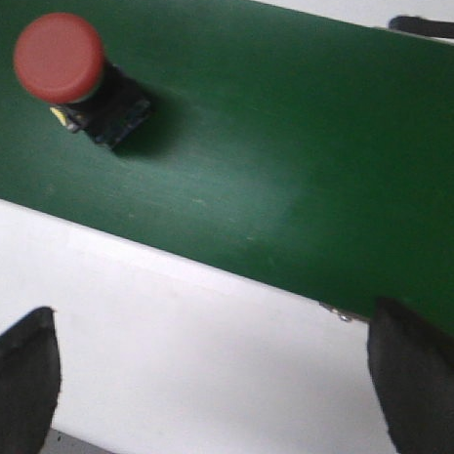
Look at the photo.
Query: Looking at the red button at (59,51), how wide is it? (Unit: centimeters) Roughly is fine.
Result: 4 centimeters.
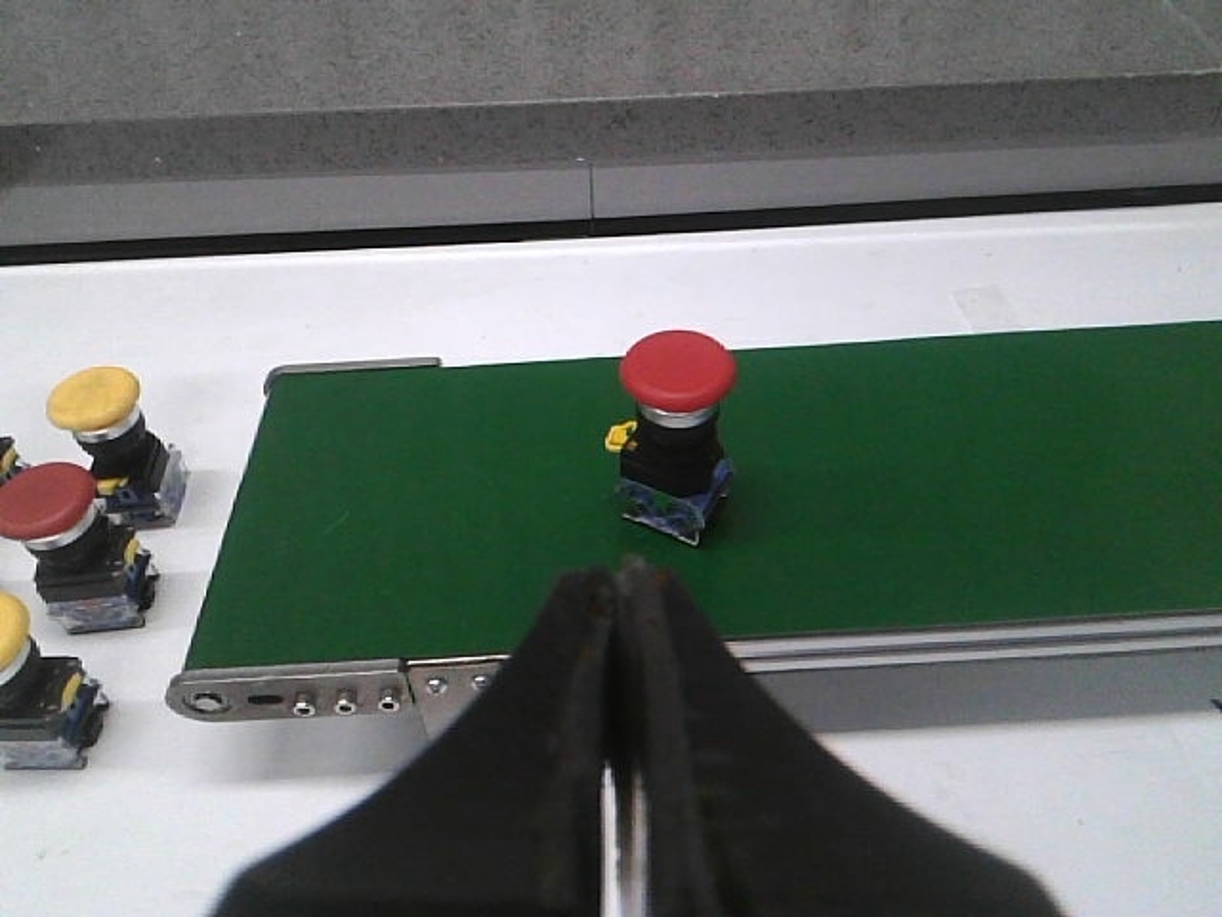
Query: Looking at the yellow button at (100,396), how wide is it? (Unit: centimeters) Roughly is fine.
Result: 4 centimeters.
